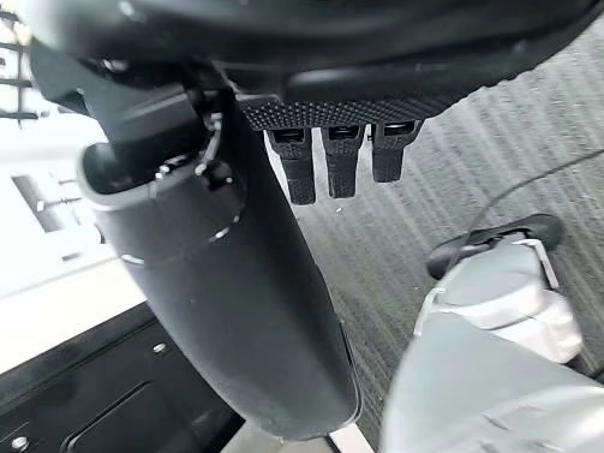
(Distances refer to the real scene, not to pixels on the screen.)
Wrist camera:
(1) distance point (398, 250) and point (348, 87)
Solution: about 62.2 centimetres
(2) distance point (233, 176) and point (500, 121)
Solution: about 59.3 centimetres
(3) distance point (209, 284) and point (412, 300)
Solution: about 64.4 centimetres
